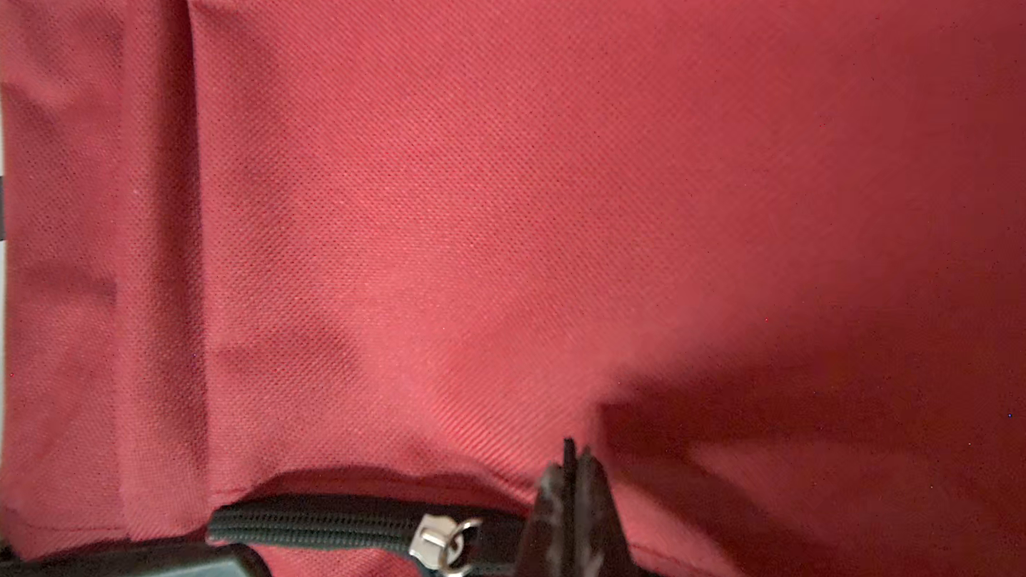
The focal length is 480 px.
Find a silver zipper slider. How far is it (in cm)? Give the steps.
Position in the image: (440, 536)
Edges: (413, 537), (464, 549)
Span in the image = sqrt((464 - 413)^2 + (549 - 537)^2) = 52 px
Physical span ≈ 1.2 cm
Depth = focal length * physical span / span in the image = 480 * 1.2 / 52 = 11.1 cm
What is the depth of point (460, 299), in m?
0.107
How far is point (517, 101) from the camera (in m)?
0.100
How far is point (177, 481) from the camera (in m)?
0.127
